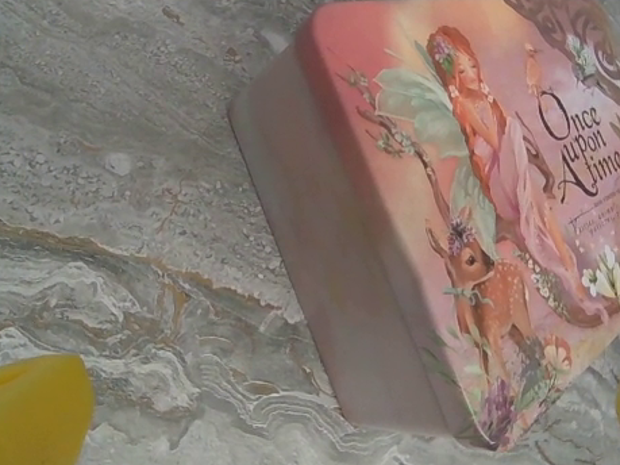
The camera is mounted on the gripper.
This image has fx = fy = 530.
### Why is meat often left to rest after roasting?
Resting lets the juices settle back through the meat so that less is lost when it is carved.

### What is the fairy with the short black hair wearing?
The fairy actually has long red hair, and she is wearing a pink dress.

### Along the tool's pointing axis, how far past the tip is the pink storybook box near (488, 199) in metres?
~0.130 m

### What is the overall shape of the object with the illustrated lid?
A rounded-edged rectangular box

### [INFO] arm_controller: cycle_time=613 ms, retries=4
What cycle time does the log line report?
The log line reports a cycle time of 613 ms.

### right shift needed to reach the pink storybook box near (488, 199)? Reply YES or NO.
YES

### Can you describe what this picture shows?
A pink box decorated with a fairy, a fawn and flowers sits on a grey, marble-patterned surface, with a yellow object at the lower left edge.

